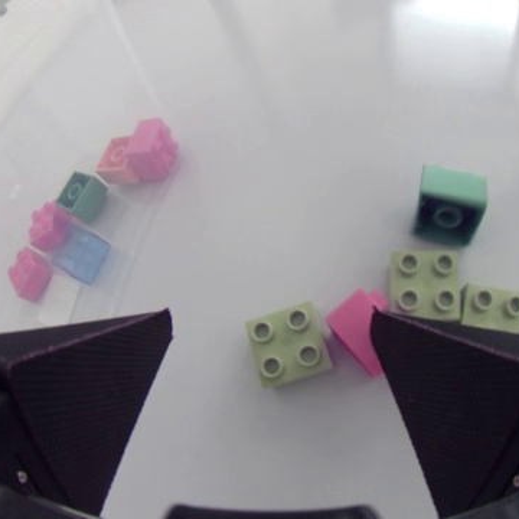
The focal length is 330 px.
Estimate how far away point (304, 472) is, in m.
0.120
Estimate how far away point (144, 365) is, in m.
0.086
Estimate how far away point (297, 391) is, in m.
0.139
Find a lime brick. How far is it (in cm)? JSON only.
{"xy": [290, 342], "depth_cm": 13.1}
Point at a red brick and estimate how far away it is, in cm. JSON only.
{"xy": [356, 330], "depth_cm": 10.8}
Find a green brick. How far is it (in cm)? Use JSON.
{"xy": [451, 202], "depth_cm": 12.4}
